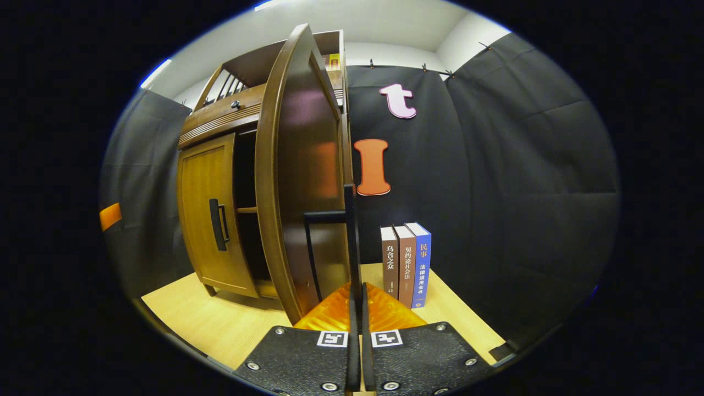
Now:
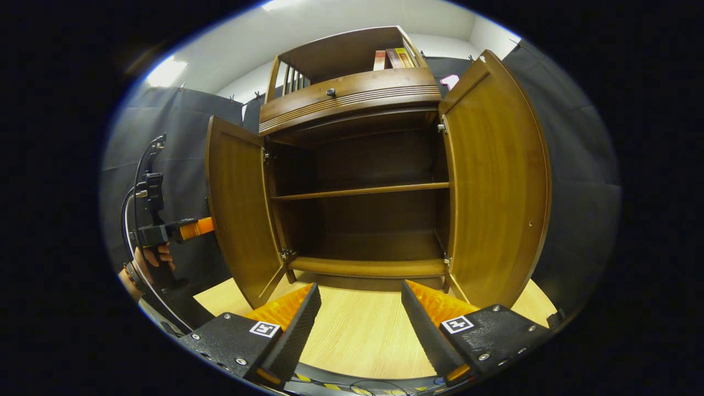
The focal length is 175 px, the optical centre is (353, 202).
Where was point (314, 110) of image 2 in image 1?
[222, 122]
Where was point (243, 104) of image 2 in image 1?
[193, 110]
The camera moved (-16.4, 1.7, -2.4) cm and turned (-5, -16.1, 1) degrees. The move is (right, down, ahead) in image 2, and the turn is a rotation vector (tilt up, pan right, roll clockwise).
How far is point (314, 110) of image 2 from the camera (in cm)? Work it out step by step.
Match in image 1: (222, 122)
Lens distortion: too large to triangulate
Depth ≈ 44.1 cm
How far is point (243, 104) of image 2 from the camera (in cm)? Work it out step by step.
Match in image 1: (193, 110)
Lens distortion: too large to triangulate
Depth ≈ 109.6 cm
